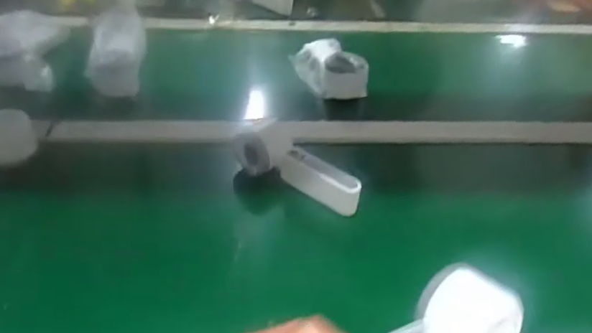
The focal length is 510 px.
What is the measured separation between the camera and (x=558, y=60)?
4.827 feet

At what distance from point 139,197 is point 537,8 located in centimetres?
97.3

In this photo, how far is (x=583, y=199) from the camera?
126.1 cm

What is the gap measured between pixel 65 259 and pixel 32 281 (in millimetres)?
62

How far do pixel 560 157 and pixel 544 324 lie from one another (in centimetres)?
46.4

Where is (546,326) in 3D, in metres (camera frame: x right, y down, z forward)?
(0.678, 0.433, 1.372)

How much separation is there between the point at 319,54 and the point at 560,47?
988 millimetres

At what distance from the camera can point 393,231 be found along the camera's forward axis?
1.562 m

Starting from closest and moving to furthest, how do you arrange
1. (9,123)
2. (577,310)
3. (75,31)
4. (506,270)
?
1. (9,123)
2. (75,31)
3. (577,310)
4. (506,270)

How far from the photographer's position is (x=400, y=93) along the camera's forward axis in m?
1.526

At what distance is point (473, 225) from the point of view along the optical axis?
1.474 m

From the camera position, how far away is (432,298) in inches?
14.59

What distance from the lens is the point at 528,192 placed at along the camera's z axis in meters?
1.368

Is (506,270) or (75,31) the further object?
(506,270)

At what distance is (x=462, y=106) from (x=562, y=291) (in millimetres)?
582

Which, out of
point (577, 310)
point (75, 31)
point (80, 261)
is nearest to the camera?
point (80, 261)

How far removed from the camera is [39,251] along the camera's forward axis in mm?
664

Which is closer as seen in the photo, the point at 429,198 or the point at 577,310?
the point at 577,310

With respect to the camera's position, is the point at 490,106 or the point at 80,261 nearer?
the point at 80,261

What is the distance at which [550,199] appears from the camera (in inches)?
52.20

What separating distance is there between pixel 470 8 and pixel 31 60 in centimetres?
102.1

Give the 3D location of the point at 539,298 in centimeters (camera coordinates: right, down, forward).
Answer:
(66.4, 36.1, 137.9)

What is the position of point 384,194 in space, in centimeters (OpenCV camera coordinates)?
(26.9, 8.5, 154.7)
